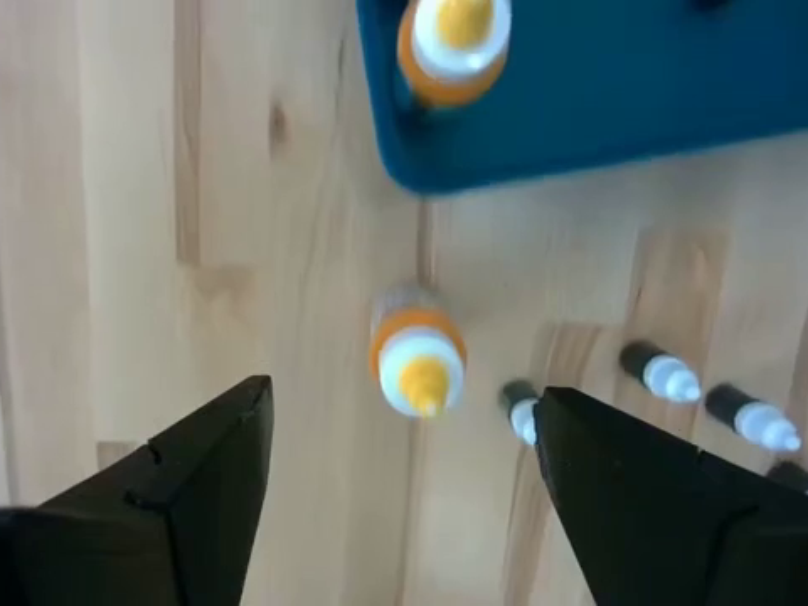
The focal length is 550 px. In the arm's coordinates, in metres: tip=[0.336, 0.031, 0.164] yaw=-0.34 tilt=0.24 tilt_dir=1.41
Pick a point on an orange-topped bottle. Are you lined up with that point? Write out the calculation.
Orange-topped bottle: pixel (416, 352)
Spot straight below the gripper: (401, 345)
Offset right in the image ≈ 0.005 m
Offset up in the image ≈ -0.001 m
Image right, in the arm's axes = (cos(yaw), sin(yaw)) = (cos(-0.34), sin(-0.34)) = (0.943, -0.333)
Image up, in the arm's axes = (-sin(yaw), cos(yaw)) = (0.333, 0.943)
Move = offset right * image right + offset up * image up = 0.005 * (0.943, -0.333) + (-0.001) * (0.333, 0.943) = (0.004, -0.003) m
Goal = tip + move = (0.336, 0.031) + (0.004, -0.003) = (0.340, 0.028) m
Length of the move = sqrt(0.004^2 + (-0.003)^2) = 0.005 m
Lined up (within 0.02 m)? 0.005 < 0.02, so yes
